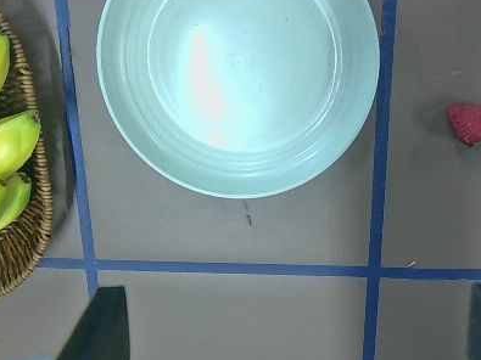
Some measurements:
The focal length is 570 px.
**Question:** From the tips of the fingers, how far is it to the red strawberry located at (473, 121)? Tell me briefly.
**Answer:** About 28.2 cm from the red strawberry located at (473, 121).

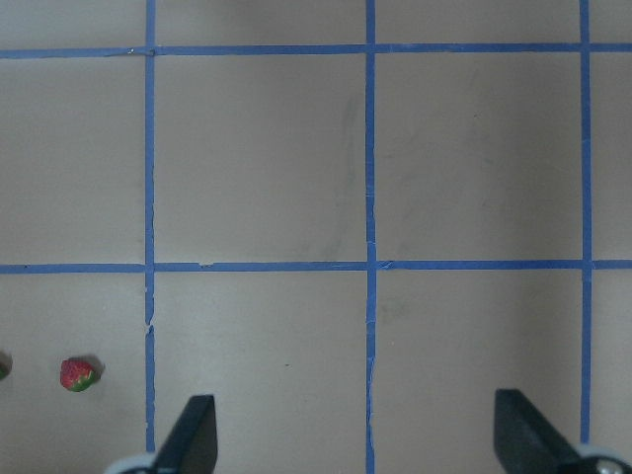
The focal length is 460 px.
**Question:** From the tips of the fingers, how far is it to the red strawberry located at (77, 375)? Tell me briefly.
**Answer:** About 42.6 cm from the red strawberry located at (77, 375).

